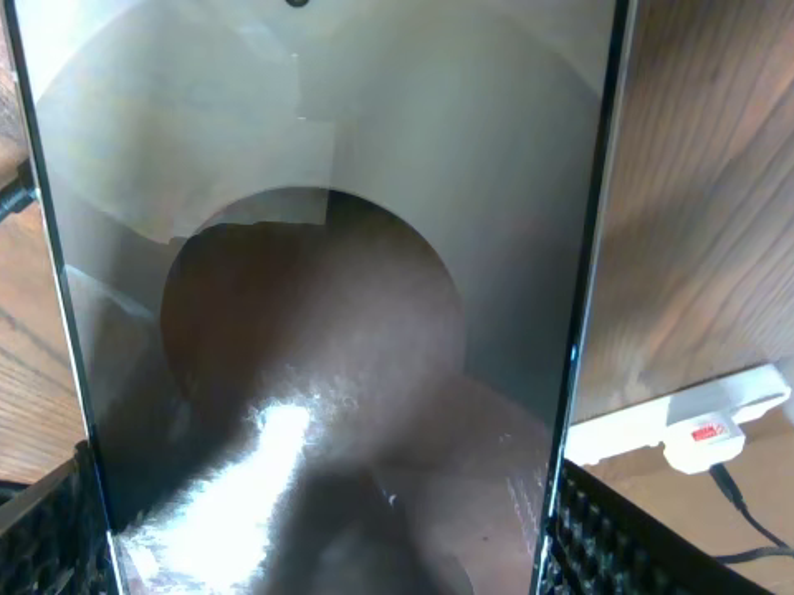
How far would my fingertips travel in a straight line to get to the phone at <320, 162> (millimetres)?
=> 57 mm.
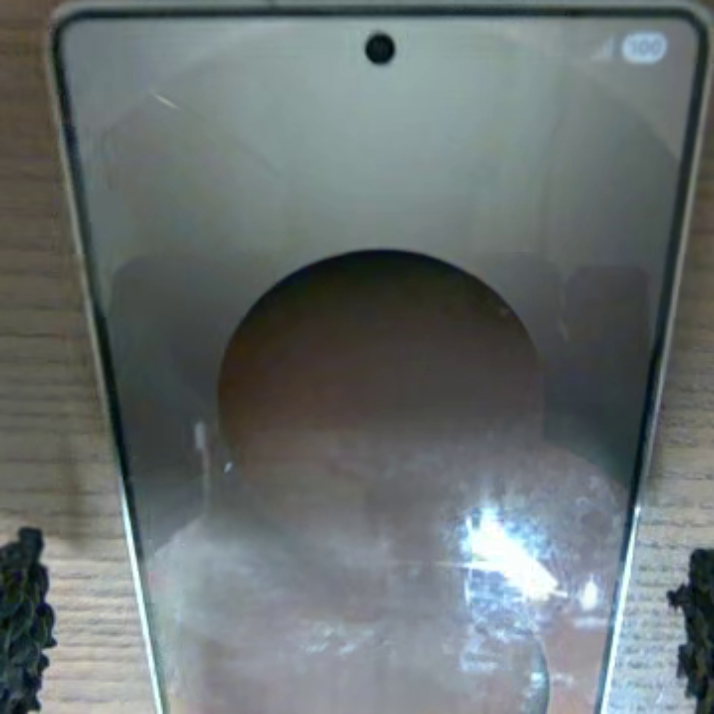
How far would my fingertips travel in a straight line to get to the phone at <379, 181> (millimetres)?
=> 58 mm.
